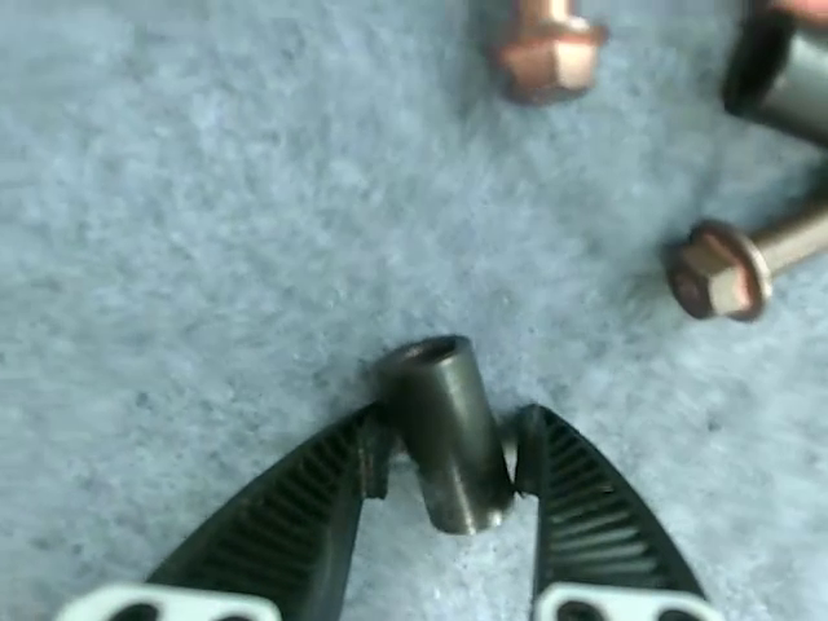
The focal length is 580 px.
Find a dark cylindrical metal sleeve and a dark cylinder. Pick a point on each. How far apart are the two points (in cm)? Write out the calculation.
Dark cylindrical metal sleeve: at (778, 74), depth ≈ 9.6 cm
Dark cylinder: at (432, 391), depth ≈ 10.2 cm
Gap in the image plane ≈ 7.8 cm
Depth gap = 10.2 - 9.6 = 0.6 cm
Straight-line distance = √(gap in the image plane² + depth gap²) = √(7.8² + 0.6²) = 7.8 cm
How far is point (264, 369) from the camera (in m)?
0.11
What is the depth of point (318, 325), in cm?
11.3
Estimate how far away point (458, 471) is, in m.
0.10
